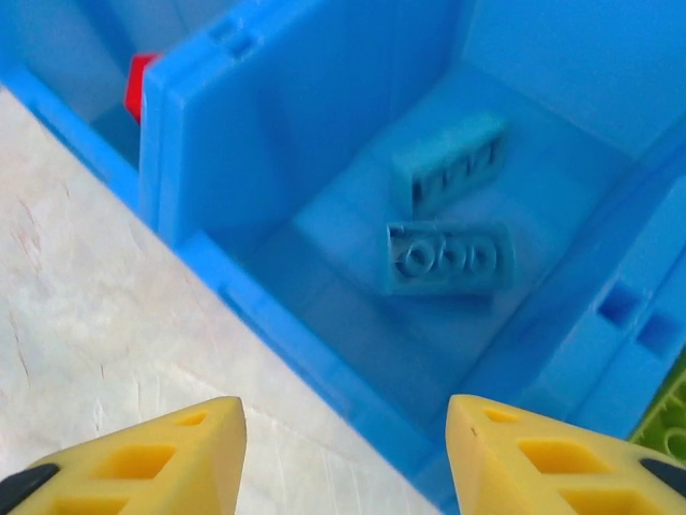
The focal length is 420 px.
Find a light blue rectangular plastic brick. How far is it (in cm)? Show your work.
Position in the image: (461, 158)
Opposite edges: (392, 196), (504, 133)
Span in pixels = √((504 − 392)² + (196 − 133)²) = 129 px
Actual span ≈ 7.1 cm
Distance = focal length × actual span / span in pixels = 420 × 7.1 / 129 = 23.1 cm
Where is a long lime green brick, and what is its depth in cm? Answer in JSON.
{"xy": [660, 431], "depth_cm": 16.7}
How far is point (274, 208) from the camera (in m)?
0.219
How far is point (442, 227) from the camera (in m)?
0.208
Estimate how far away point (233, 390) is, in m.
0.210
